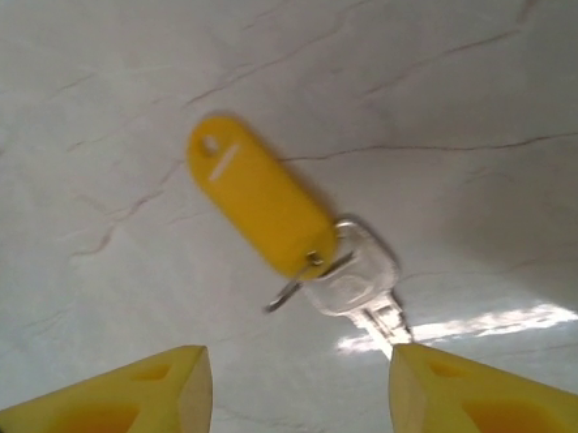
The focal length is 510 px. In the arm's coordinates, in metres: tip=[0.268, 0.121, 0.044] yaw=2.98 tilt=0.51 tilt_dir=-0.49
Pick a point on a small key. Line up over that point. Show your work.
Small key: pixel (356, 278)
Going straight down, the gripper lands at: (366, 286)
Gap right in the picture ≈ -0.003 m
Gap up in the picture ≈ 0.001 m
Picture right, in the arm's axes = (cos(yaw), sin(yaw)) = (cos(2.98), sin(2.98)) = (-0.987, 0.161)
Picture up, in the arm's axes = (-sin(yaw), cos(yaw)) = (-0.161, -0.987)
Move = gap right × picture right + gap up × picture up = -0.003 × (-0.987, 0.161) + 0.001 × (-0.161, -0.987) = (0.003, -0.001) m
Target = tip + move = (0.268, 0.121) + (0.003, -0.001) = (0.271, 0.120) m
Distance to move = √(0.003² + (-0.001)²) = 0.003 m
Lined up before moving (within 0.02 m)? 0.003 < 0.02, so yes
